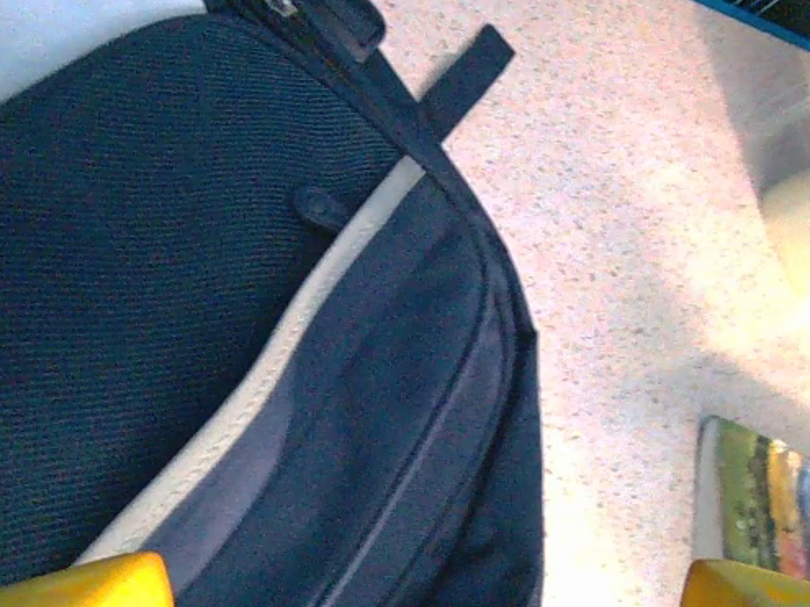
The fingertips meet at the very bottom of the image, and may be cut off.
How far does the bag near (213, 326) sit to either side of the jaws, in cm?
Left by 6.5 cm
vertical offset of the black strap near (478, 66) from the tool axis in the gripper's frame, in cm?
Up by 5.7 cm
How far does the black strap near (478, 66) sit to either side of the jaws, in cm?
Right by 2.9 cm
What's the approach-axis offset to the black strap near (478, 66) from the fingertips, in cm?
33.8 cm
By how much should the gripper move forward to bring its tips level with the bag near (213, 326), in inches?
4.3 in
